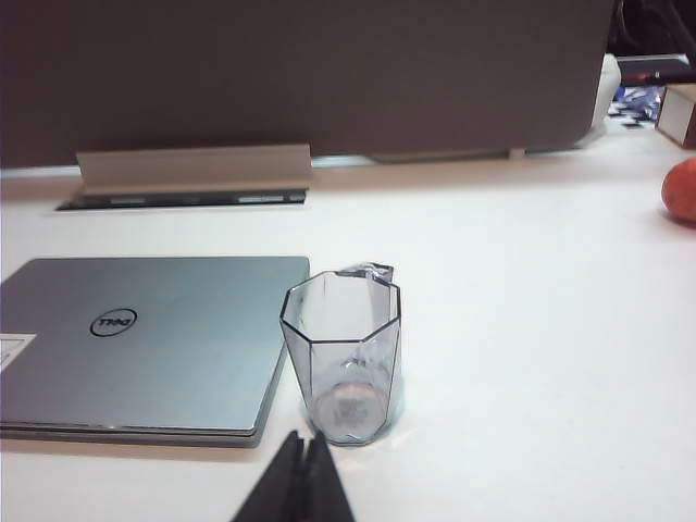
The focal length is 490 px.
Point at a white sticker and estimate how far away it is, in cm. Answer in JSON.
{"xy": [13, 343], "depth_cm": 43.6}
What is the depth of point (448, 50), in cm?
68.7
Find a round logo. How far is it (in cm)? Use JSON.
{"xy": [112, 323], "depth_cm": 45.2}
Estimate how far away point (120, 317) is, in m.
0.460
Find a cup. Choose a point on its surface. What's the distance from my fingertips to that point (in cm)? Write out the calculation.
Where the fingertips would meet: pixel (308, 451), depth ≈ 9.6 cm
Cup: pixel (339, 315), depth ≈ 37.3 cm
Forward = object depth − fingertip depth = 37.3 − 9.6 = 27.7 cm
Right of the fingertips ≈ -0.2 cm
Down from the fingertips ≈ 0.6 cm
Distance = √(forward² + right² + down²) = √(27.7² + (-0.2)² + 0.6²) = 27.7 cm
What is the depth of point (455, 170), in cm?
75.9
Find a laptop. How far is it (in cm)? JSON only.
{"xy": [148, 350], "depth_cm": 41.7}
